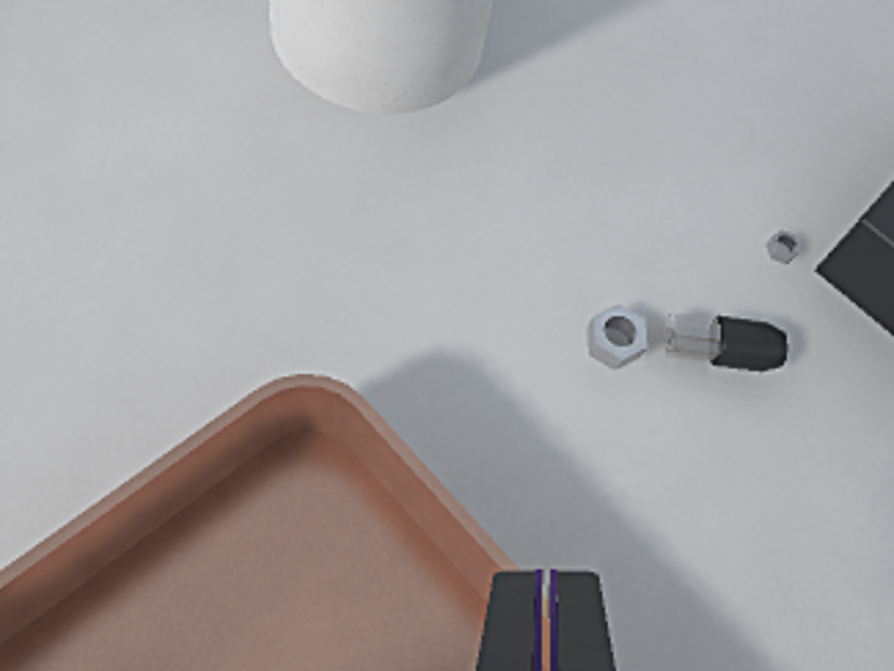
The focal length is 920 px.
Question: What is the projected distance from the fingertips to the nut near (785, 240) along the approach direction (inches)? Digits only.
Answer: 8.3

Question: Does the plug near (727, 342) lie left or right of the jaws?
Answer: right

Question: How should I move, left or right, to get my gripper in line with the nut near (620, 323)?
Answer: right

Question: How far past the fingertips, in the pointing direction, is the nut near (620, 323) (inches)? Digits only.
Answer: 6.7

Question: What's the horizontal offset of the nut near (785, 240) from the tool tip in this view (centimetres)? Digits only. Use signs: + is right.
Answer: 8.1

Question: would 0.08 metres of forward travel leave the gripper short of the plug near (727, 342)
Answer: yes

